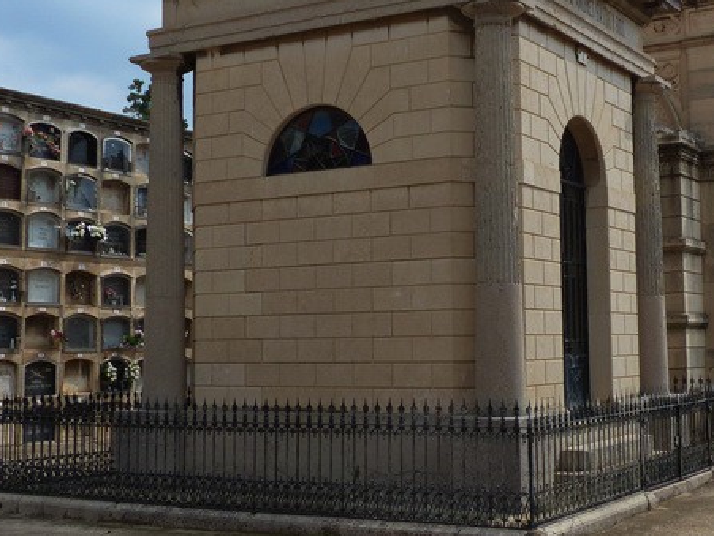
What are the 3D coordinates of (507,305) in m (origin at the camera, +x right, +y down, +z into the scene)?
(1.65, 0.42, 11.10)

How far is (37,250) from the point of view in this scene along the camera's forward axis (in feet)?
74.5

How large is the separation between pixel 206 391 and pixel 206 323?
0.88 m

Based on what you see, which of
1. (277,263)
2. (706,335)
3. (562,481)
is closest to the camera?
(562,481)

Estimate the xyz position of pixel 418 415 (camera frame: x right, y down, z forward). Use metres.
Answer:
(0.70, 1.66, 11.56)

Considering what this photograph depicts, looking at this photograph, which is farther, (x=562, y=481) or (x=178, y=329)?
(x=178, y=329)

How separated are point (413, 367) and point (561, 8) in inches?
196

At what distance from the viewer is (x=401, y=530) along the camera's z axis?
10215 mm

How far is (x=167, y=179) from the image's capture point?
14153 mm

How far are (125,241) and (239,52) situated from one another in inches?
467

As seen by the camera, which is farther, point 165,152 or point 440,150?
point 165,152

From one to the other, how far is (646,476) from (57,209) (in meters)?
15.4

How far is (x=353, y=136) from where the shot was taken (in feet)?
41.6

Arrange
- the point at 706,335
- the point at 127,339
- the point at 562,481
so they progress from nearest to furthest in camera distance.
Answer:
the point at 562,481 → the point at 706,335 → the point at 127,339

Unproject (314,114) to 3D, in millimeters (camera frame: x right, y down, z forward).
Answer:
(-540, -1958, 13047)

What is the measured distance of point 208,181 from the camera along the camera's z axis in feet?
45.1

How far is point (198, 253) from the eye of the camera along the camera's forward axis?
13.7 meters

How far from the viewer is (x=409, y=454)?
11.5 metres

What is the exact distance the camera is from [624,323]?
14.3m

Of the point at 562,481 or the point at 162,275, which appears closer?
the point at 562,481

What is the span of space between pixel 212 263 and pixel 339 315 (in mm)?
2131

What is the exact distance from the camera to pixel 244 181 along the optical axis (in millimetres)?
13399

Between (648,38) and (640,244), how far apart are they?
281 inches
